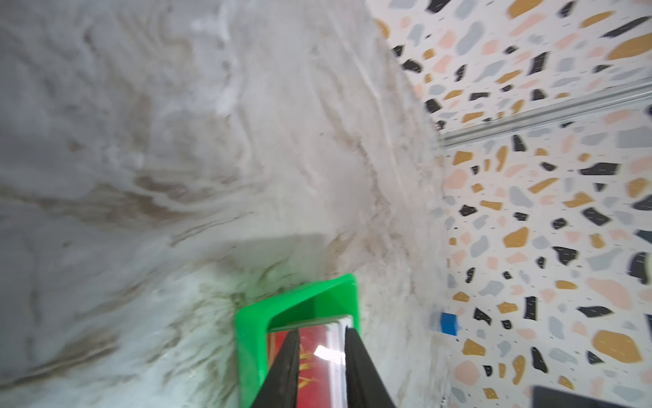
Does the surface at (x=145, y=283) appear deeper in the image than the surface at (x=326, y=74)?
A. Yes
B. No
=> B
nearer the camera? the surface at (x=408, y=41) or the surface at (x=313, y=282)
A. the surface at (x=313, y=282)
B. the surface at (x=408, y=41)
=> A
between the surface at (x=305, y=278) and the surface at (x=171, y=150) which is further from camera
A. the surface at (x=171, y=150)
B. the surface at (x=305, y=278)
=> B
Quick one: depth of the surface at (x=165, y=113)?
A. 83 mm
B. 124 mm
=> B
